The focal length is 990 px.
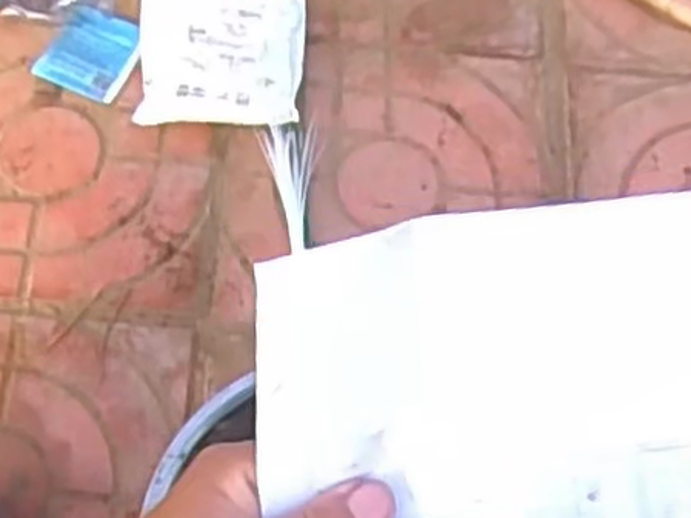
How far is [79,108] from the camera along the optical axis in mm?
886

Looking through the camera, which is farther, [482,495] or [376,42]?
[376,42]

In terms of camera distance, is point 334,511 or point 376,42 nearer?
point 334,511

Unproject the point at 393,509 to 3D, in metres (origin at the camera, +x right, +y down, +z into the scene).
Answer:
(0.015, 0.080, 0.319)

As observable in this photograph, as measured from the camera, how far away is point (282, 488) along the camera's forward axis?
31.6 cm

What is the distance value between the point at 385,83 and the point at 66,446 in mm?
434

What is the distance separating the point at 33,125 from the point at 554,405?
0.670 metres

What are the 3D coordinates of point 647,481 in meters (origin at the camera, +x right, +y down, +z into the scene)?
(0.098, 0.073, 0.332)

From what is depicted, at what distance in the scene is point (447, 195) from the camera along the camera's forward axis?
88.8 centimetres

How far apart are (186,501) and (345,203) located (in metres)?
0.585

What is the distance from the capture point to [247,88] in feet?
2.872

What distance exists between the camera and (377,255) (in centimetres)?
30.1

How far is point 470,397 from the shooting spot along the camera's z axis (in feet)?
1.059

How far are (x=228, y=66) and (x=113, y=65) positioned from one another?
0.364ft

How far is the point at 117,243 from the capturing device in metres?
0.837

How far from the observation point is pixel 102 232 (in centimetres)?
84.2

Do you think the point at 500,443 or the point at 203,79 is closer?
the point at 500,443

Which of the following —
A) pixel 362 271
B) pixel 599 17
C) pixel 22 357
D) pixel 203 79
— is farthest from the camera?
pixel 599 17

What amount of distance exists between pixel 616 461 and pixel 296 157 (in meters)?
0.585

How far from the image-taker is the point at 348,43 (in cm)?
94.0

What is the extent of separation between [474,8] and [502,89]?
9.3 cm

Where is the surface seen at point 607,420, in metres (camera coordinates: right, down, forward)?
(0.085, 0.053, 0.329)

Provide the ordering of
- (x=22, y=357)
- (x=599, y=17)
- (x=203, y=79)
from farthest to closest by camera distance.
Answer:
(x=599, y=17) > (x=203, y=79) > (x=22, y=357)
